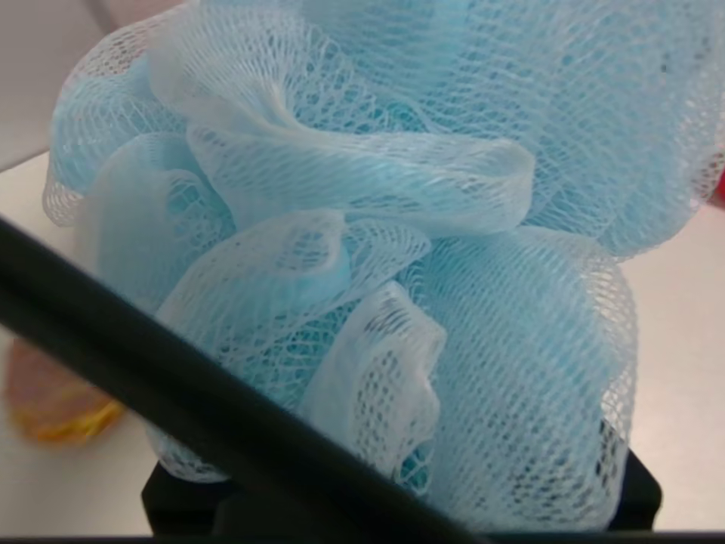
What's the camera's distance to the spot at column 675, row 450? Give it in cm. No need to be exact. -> 31 cm
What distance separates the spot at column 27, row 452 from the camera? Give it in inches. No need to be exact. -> 12 in
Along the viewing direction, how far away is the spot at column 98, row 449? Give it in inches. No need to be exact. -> 12 in
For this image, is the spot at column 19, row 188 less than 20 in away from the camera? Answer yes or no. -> Yes
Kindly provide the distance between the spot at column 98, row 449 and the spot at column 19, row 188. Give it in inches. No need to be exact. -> 8 in
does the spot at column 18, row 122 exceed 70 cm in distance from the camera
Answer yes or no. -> No
